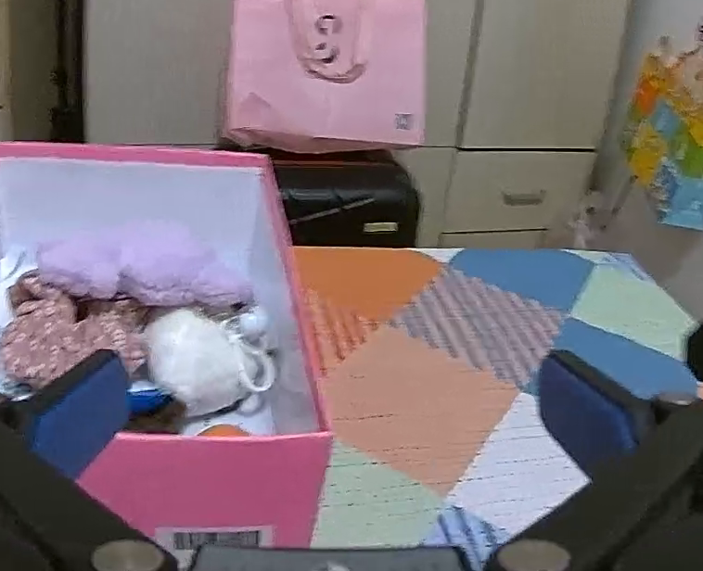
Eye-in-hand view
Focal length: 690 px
[INFO] viewer distance to the fluffy lilac plush seen at (134, 260): 0.36 metres
[INFO] closest between the colourful bag seen at (690, 154) and the pink box seen at (226, 483): the pink box
[INFO] farther one between the spot at (389, 534) and the pink tote bag seen at (328, 70): the pink tote bag seen at (328, 70)
[INFO] the patchwork-patterned table seen at (412, 367) distance to camera: 0.48 metres
